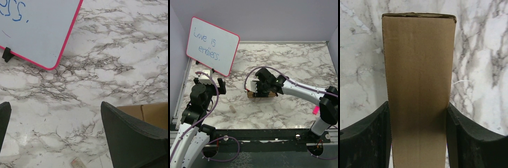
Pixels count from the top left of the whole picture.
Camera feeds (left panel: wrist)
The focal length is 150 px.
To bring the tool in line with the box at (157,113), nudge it right.
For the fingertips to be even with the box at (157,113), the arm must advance 0.06m.
